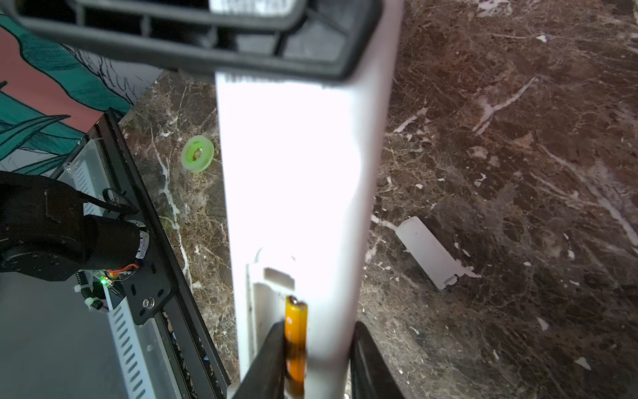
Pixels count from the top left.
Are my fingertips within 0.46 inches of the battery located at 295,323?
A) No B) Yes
A
